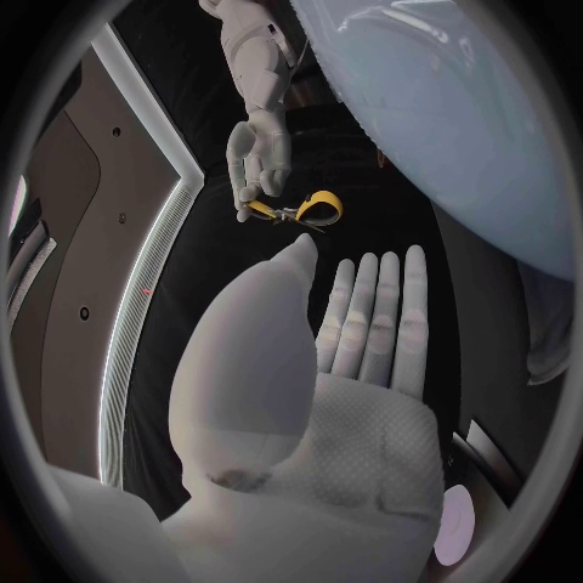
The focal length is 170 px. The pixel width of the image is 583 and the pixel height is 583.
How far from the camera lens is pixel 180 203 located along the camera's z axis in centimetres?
114.3

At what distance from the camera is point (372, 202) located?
2.191 feet

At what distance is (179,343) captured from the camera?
0.747 m

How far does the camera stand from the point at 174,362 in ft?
2.327

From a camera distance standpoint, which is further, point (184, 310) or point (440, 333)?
point (184, 310)

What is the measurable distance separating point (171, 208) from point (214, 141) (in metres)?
0.579

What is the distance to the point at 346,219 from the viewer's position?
2.224 ft

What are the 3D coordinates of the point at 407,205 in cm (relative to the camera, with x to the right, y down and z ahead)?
(51.6, -31.2, 60.8)

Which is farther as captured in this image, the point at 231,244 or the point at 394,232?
the point at 231,244

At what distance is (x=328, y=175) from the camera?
0.811 m

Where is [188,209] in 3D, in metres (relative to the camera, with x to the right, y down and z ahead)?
(-0.931, -0.585, 1.230)

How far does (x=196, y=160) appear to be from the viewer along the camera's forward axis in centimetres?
119.5

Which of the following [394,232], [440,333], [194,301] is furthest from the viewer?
[194,301]

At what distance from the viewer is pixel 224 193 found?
1.129m

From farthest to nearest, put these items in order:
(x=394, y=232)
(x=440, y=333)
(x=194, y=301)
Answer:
1. (x=194, y=301)
2. (x=394, y=232)
3. (x=440, y=333)

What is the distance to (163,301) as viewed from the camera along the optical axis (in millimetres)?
909

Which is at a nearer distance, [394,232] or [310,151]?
[394,232]

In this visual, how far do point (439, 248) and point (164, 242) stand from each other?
1692 millimetres

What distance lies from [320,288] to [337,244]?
0.169 m

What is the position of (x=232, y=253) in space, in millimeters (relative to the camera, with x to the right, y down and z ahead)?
(-327, -165, 842)

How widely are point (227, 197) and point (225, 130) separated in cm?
50.5

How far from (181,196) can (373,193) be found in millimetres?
1448

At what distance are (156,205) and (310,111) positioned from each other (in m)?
1.278
